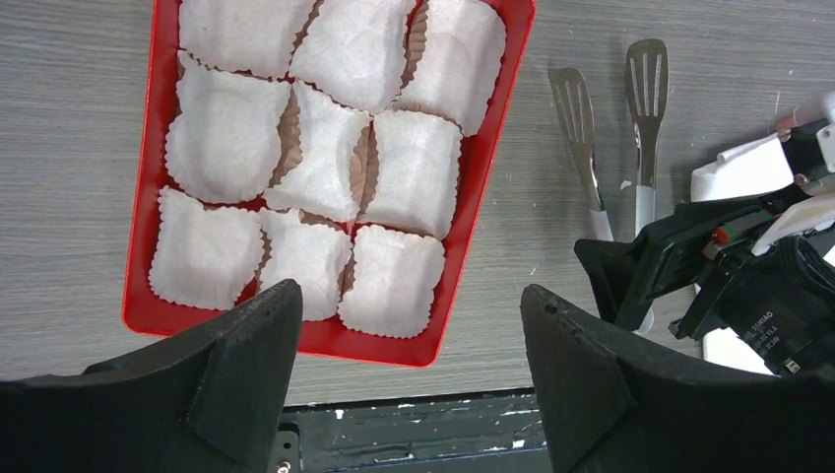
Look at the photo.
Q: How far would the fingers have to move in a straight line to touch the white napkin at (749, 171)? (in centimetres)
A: 35.1cm
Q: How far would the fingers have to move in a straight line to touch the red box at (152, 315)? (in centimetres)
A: 20.8cm
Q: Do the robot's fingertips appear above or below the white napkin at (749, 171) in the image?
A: below
